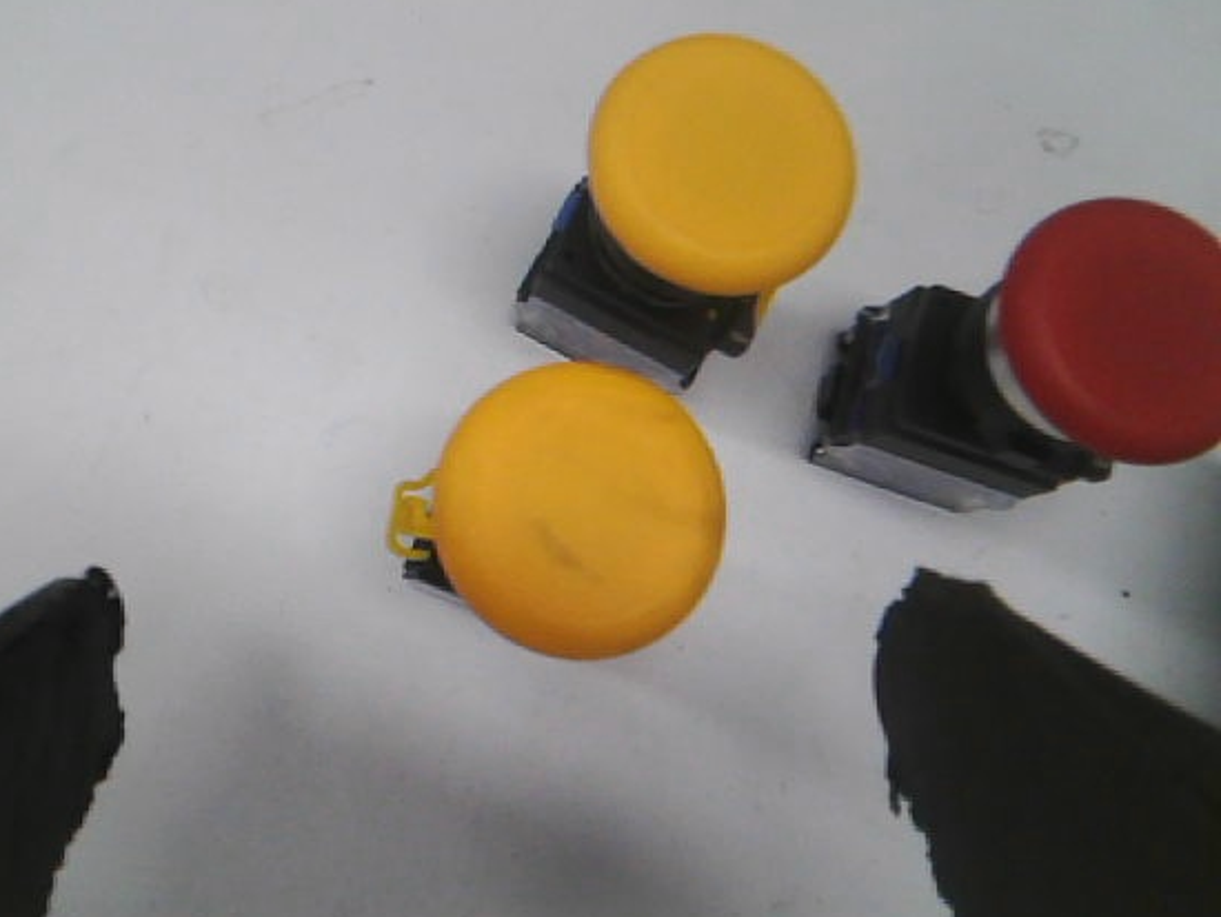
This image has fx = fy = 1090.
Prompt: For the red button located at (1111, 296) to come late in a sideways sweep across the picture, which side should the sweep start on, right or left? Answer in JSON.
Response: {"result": "left"}

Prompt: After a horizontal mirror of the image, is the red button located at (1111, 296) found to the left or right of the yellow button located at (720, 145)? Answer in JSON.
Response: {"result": "left"}

